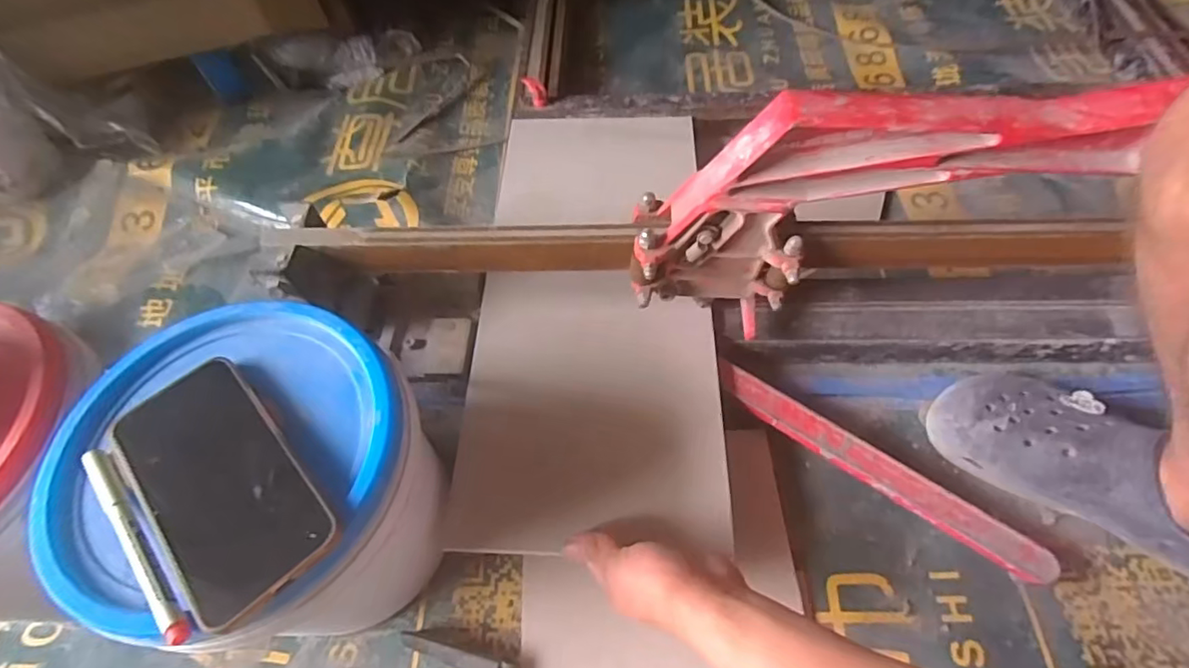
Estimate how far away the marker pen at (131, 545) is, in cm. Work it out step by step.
Opposite edges: (90, 450), (182, 644)
Physical size across the line of sight ≈ 11.7 cm
Size in pixels = √((182 - 90)² + (644 - 450)²) = 215 px
Focal length ≈ 570 px
Depth = focal length · physical size / size in pixels = 570 · 11.7 / 215 = 31.0 cm
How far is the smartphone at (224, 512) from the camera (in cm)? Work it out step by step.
Opposite edges: (149, 398), (277, 592)
Physical size across the line of sight ≈ 13.2 cm
Size in pixels = √((277 - 149)² + (592 - 398)²) = 232 px
Depth = focal length · physical size / size in pixels = 570 · 13.2 / 232 = 32.4 cm
